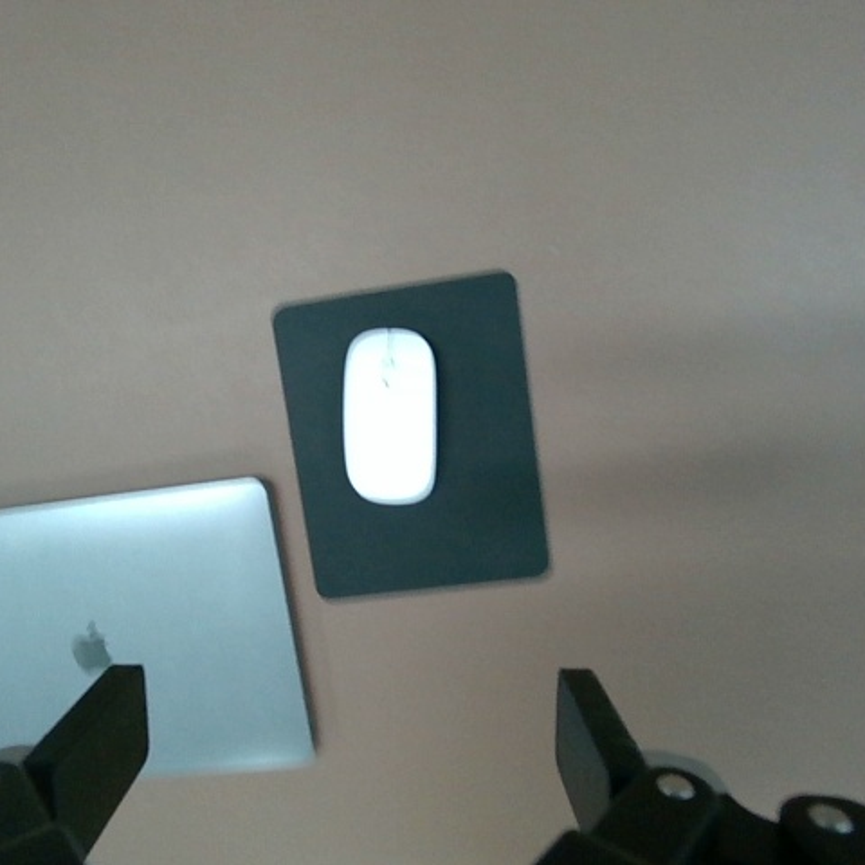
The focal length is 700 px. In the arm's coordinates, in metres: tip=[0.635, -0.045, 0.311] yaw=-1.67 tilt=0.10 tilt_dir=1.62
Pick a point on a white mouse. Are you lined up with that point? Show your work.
White mouse: pixel (391, 370)
Where the gripper would land: (423, 487)
Error right in the image ≈ -0.018 m
Error up in the image ≈ 0.078 m
Image right, in the arm's axes = (cos(yaw), sin(yaw)) = (cos(-1.67), sin(-1.67)) = (-0.099, -0.995)
Image up, in the arm's axes = (-sin(yaw), cos(yaw)) = (0.995, -0.099)
Move = error right × image right + error up × image up = -0.018 × (-0.099, -0.995) + 0.078 × (0.995, -0.099) = (0.079, 0.010) m
Target = tip + move = (0.635, -0.045) + (0.079, 0.010) = (0.714, -0.035) m
Distance to move = √(0.079² + 0.010²) = 0.080 m
Lined up (within 0.02 m)? 0.080 ≥ 0.02, so no
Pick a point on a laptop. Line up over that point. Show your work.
Laptop: pixel (15, 602)
Where the gripper would land: (423, 487)
Error right in the image ≈ -0.302 m
Error up in the image ≈ -0.086 m
Image right, in the arm's axes = (cos(yaw), sin(yaw)) = (cos(-1.67), sin(-1.67)) = (-0.099, -0.995)
Image up, in the arm's axes = (-sin(yaw), cos(yaw)) = (0.995, -0.099)
Move = error right × image right + error up × image up = -0.302 × (-0.099, -0.995) + (-0.086) × (0.995, -0.099) = (-0.056, 0.309) m
Target = tip + move = (0.635, -0.045) + (-0.056, 0.309) = (0.579, 0.264) m
Distance to move = √((-0.056)² + 0.309²) = 0.314 m
Already lined up (within 0.02 m)? 0.314 ≥ 0.02, so no
